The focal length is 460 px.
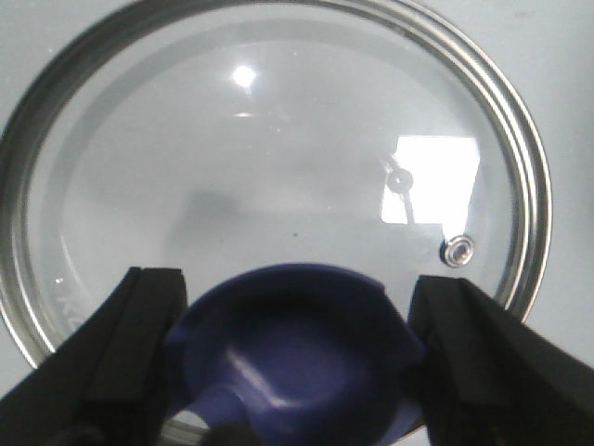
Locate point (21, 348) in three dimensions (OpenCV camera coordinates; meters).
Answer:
(-0.087, 0.046, 0.146)

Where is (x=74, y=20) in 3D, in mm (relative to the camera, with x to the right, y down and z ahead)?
(-56, -46, 116)

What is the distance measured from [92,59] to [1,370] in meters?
0.113

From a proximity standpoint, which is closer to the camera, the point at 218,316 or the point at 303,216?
the point at 218,316

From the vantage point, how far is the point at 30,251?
14.2cm

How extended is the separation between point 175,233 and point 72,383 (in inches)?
2.87

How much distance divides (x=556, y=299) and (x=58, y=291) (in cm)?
17.4

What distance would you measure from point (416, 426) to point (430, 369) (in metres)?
0.019

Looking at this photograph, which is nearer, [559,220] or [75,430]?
[75,430]

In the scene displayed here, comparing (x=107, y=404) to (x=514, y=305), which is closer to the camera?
(x=107, y=404)

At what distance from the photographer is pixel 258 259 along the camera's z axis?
15.2cm

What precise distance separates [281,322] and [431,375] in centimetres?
3.3

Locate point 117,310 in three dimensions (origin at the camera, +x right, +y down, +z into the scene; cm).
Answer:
(-3.6, 2.1, 9.2)

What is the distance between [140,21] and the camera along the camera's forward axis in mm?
117

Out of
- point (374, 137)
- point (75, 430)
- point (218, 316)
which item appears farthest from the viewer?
point (374, 137)

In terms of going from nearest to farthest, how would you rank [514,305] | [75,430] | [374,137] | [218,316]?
[75,430] → [218,316] → [374,137] → [514,305]

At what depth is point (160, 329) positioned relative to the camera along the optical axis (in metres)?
0.088

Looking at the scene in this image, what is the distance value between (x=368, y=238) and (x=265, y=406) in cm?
6.7

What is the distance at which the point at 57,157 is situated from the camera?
13.1cm

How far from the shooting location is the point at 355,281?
96mm

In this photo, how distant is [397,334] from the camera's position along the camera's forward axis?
98 millimetres

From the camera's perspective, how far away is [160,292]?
98 millimetres

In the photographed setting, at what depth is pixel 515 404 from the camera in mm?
79
